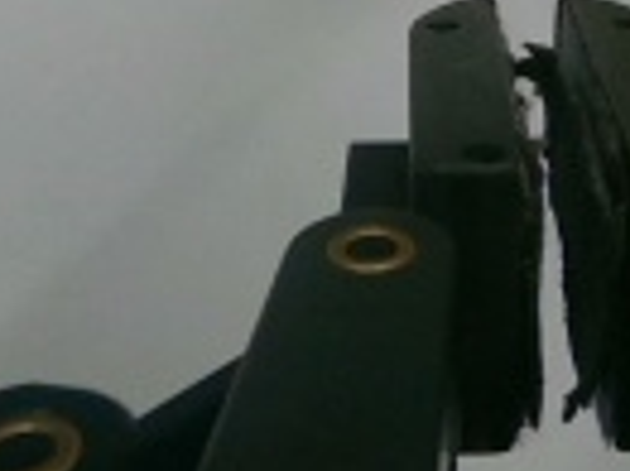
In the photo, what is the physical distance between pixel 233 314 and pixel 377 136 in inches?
1.74

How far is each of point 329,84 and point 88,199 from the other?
0.050m

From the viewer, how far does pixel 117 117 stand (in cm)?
20.2

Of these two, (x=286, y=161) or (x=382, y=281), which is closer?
(x=382, y=281)

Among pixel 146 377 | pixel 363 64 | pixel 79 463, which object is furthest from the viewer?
pixel 363 64

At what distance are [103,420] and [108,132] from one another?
14.1cm

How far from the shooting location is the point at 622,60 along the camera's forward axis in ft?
0.318

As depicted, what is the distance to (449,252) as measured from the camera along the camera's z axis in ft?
0.251

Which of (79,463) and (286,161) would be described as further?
(286,161)

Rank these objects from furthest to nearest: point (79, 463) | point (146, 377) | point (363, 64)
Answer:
1. point (363, 64)
2. point (146, 377)
3. point (79, 463)

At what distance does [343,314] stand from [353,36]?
14.8cm

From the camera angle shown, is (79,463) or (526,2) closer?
(79,463)

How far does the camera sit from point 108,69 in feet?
0.672

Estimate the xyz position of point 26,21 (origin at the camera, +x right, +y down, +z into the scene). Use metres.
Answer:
(-0.055, -0.042, 0.207)

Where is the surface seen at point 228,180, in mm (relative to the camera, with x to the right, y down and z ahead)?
(-16, -11, 200)

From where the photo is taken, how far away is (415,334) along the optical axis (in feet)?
0.226

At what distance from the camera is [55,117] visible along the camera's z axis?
20.1 centimetres

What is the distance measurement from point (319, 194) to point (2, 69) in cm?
6.4

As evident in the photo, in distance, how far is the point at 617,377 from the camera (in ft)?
0.280

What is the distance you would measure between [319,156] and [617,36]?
0.344 ft

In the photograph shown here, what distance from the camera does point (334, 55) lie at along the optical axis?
21.0 centimetres

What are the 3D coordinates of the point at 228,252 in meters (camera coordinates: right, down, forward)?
(-0.015, 0.003, 0.195)

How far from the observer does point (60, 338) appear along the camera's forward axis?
0.188m
